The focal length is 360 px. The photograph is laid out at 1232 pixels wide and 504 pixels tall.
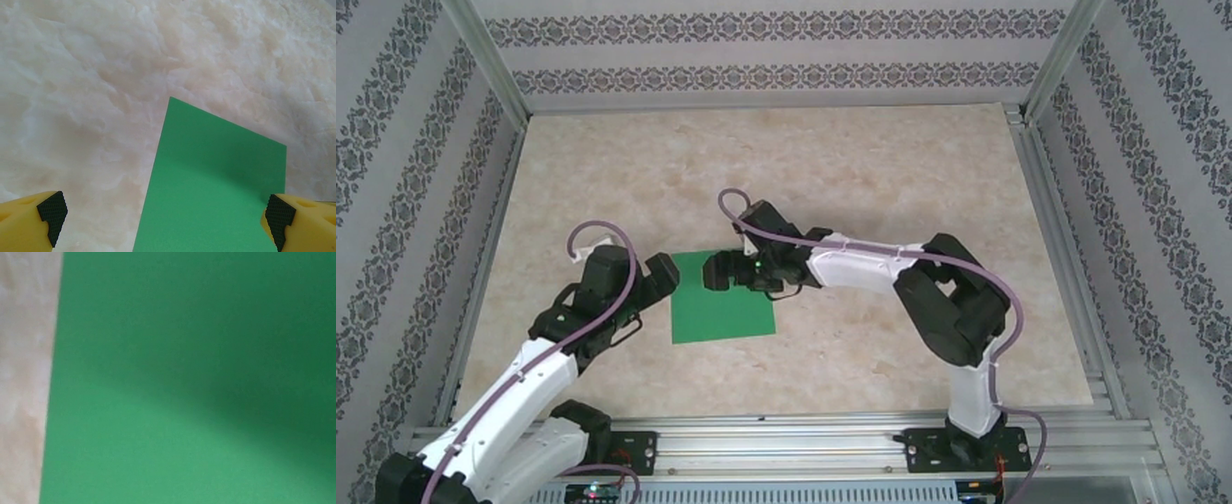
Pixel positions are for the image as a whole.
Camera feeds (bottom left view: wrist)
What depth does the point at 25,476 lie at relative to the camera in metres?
0.20

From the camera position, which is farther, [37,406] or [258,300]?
[37,406]

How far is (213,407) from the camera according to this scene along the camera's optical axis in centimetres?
13.2

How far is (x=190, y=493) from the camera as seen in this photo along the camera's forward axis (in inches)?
5.46

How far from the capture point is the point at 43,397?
0.19m

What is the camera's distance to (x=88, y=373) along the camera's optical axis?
0.17 metres

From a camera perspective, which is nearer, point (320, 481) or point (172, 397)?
point (320, 481)

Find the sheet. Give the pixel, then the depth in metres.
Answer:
(245, 411), 0.125 metres

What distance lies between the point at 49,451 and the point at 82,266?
94mm

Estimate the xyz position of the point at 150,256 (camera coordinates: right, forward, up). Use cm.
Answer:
(-0.7, 14.8, 4.8)

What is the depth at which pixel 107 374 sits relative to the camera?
0.534 ft

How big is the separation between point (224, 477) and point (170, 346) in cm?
5.4

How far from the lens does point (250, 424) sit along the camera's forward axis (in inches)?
4.88

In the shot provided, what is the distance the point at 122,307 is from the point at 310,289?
0.252 feet

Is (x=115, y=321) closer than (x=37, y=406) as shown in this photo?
Yes

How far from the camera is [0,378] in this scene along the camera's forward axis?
21.3 centimetres

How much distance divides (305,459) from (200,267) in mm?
77

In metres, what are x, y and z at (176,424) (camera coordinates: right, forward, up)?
(0.003, 0.142, -0.018)
